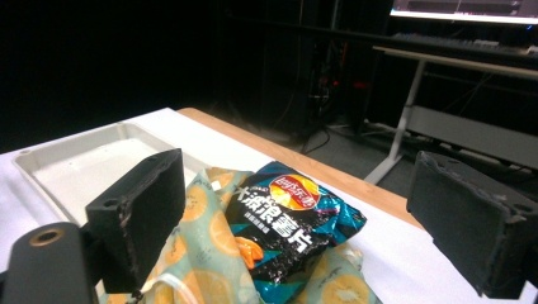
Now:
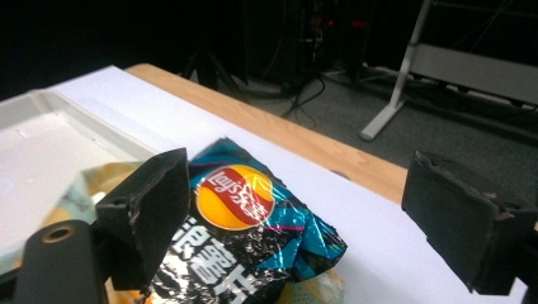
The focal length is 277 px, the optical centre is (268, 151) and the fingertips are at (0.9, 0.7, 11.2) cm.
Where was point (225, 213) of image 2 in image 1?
[290, 200]
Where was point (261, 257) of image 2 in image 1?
[314, 225]
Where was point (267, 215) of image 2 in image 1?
[315, 203]
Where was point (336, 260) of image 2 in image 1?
[360, 228]
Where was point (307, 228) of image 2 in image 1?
[341, 211]
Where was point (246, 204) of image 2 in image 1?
[302, 196]
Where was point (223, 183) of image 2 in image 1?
[286, 183]
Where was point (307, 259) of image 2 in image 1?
[341, 229]
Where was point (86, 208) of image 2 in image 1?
[211, 188]
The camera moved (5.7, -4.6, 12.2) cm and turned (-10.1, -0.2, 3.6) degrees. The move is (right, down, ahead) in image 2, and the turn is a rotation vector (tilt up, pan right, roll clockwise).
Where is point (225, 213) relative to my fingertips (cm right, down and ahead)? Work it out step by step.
In image 1: (290, 200)
Lens distortion: small
Without the rotation = (290, 200) rotated by (10.1, 0.2, -3.6) degrees = (292, 149)
Disparity in x = 292 − 225 = 67 px
Pixels from centre = 292 − 268 = 24 px
Depth = (focal length × move right − pixels from centre × move ahead) ÷ disparity = (277 × 5.7 − 24 × 12.2) ÷ 67 = (1578.9 − 292.8) ÷ 67 = 1286.1 ÷ 67 = 19.2 cm
Right of the camera = (x − centre x) × depth ÷ focal length = (225 − 268) × 19.2 ÷ 277 = -3.0 cm
Down from the camera = (y − centre y) × depth ÷ focal length = (213 − 151) × 19.2 ÷ 277 = 4.3 cm
Offset = (right, down, depth) − fingertips = (-3.0, 4.3, 19.2) − (0.9, 0.7, 11.2) = (-3.9, 3.6, 8.0) cm
If I closed now, would that point be between the fingertips? no
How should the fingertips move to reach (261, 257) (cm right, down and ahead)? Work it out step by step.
In image 1: (314, 225)
Lens distortion: small
Without the rotation = (314, 225) rotated by (10.1, 0.2, -3.6) degrees = (317, 172)
Disparity in y = 172 − 257 = -85 px
Pixels from centre = 172 − 151 = 21 px
Depth = (focal length × move down − pixels from centre × move ahead) ÷ disparity = (277 × (-4.6) − 21 × 12.2) ÷ (-85) = (-1274.2 − 256.2) ÷ (-85) = -1530.4 ÷ (-85) = 18.0 cm
Right of the camera = (x − centre x) × depth ÷ focal length = (261 − 268) × 18.0 ÷ 277 = -0.5 cm
Down from the camera = (y − centre y) × depth ÷ focal length = (257 − 151) × 18.0 ÷ 277 = 6.9 cm
Offset = (right, down, depth) − fingertips = (-0.5, 6.9, 18.0) − (0.9, 0.7, 11.2) = (-1.4, 6.2, 6.8) cm
If I closed now, would that point be between the fingertips? no
